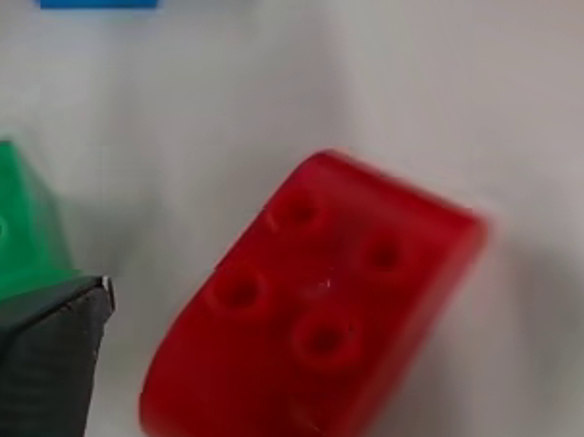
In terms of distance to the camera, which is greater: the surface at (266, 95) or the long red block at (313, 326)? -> surface at (266, 95)
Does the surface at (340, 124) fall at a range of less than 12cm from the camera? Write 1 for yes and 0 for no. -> 0
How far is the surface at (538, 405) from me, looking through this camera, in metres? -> 0.117
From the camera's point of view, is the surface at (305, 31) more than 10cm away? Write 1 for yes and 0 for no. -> 1
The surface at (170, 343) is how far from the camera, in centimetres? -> 11.7
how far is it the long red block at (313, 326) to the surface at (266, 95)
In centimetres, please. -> 7.2
